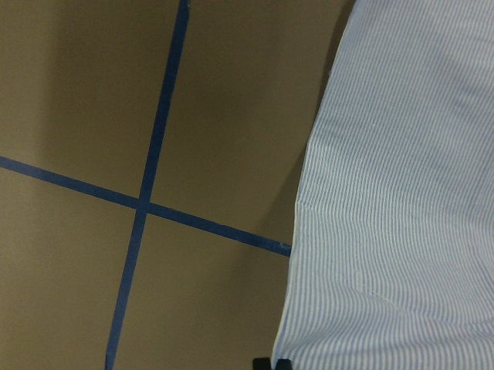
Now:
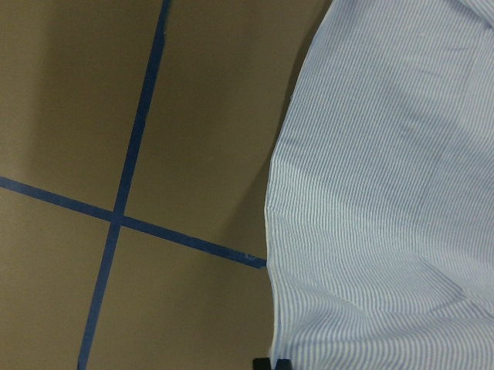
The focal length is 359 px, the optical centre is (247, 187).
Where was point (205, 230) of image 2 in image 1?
[237, 218]
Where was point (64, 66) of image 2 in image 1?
[85, 43]
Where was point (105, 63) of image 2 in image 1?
[127, 38]
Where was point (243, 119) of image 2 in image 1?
[277, 94]
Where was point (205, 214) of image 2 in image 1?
[237, 200]
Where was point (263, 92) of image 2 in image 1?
[300, 63]
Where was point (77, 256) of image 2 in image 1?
[102, 246]
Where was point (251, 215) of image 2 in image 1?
[286, 201]
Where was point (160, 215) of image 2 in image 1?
[189, 202]
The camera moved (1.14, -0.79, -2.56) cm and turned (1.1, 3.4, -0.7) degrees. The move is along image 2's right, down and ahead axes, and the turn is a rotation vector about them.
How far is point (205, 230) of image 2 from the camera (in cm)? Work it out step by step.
In image 1: (237, 218)
Lens distortion: small
Corrected for the turn = (237, 218) rotated by (-1.1, -3.4, 0.7) degrees = (215, 225)
Disparity in x = 215 - 205 = 10 px
Pixels from centre = 215 - 247 = -32 px
Depth = (focal length × move right - pixels from centre × move ahead) / disparity = (359 × 1.14 - (-32) × (-2.56)) / 10 = (409.26 - 81.92) / 10 = 327.34 / 10 = 32.7 cm
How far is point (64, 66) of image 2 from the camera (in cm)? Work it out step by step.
In image 1: (85, 43)
Lens distortion: small
Corrected for the turn = (85, 43) rotated by (-1.1, -3.4, 0.7) degrees = (62, 45)
Disparity in y = 45 - 66 = -21 px
Pixels from centre = 45 - 187 = -142 px
Depth = (focal length × move down - pixels from centre × move ahead) / disparity = (359 × (-0.79) - (-142) × (-2.56)) / (-21) = (-283.61 - 363.52) / (-21) = -647.13 / (-21) = 30.8 cm
